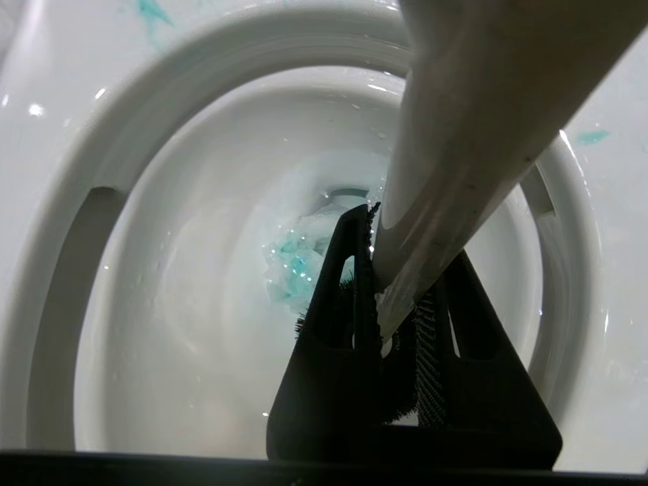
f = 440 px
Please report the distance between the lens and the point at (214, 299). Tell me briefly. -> In camera coordinates, the point at (214, 299) has a depth of 0.352 meters.
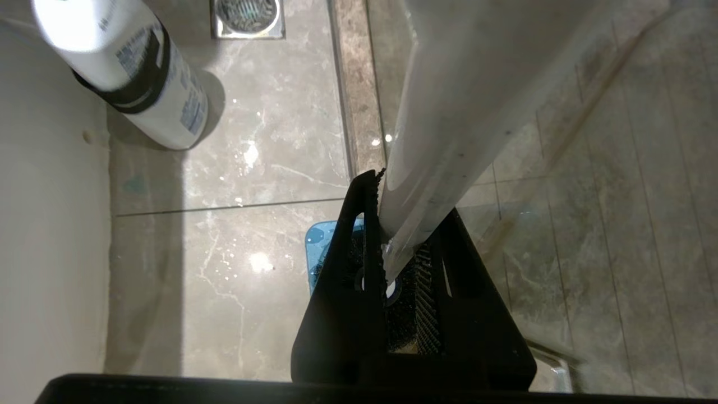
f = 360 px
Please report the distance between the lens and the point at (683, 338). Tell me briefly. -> In camera coordinates, the point at (683, 338) has a depth of 0.524 meters.
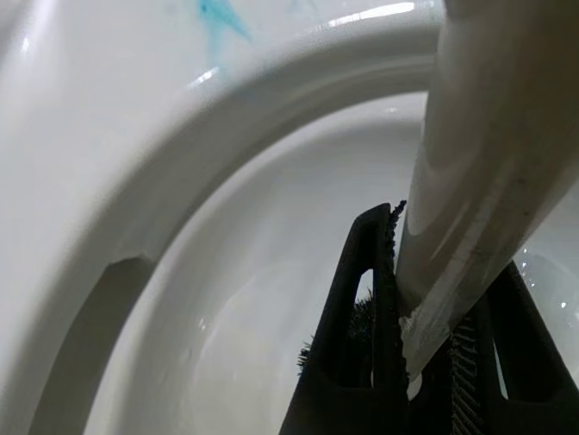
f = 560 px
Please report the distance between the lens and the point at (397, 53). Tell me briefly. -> In camera coordinates, the point at (397, 53) has a depth of 0.192 meters.
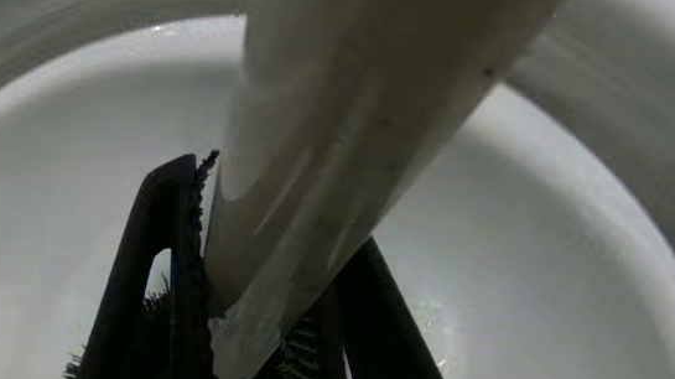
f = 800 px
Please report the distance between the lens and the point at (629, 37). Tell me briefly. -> In camera coordinates, the point at (629, 37) has a depth of 0.193 meters.
